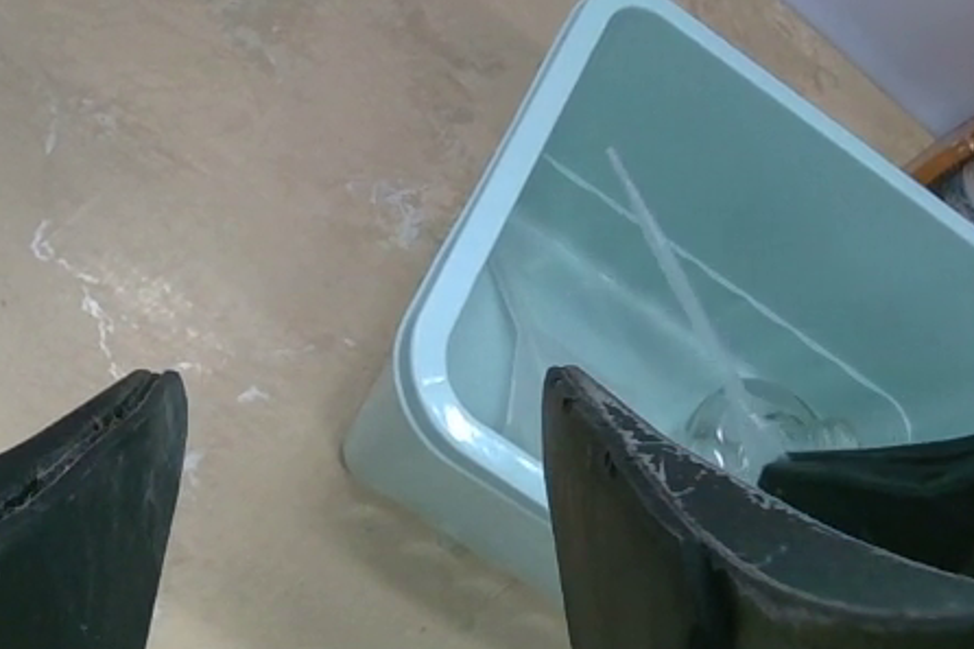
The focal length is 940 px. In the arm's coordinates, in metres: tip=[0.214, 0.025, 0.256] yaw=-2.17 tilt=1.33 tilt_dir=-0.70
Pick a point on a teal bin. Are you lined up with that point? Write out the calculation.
Teal bin: at (887, 320)
Spot straight below the gripper: (143, 573)
Offset right in the picture ≈ 0.324 m
Offset up in the picture ≈ 0.121 m
Picture right, in the arm's axes = (cos(yaw), sin(yaw)) = (cos(-2.17), sin(-2.17)) = (-0.564, -0.826)
Picture up, in the arm's axes = (-sin(yaw), cos(yaw)) = (0.826, -0.564)
Move = offset right × picture right + offset up × picture up = 0.324 × (-0.564, -0.826) + 0.121 × (0.826, -0.564) = (-0.083, -0.336) m
Goal = tip + move = (0.214, 0.025) + (-0.083, -0.336) = (0.131, -0.311) m
Length of the move = √((-0.083)² + (-0.336)²) = 0.346 m
Lined up (within 0.02 m)? 0.346 ≥ 0.02, so no
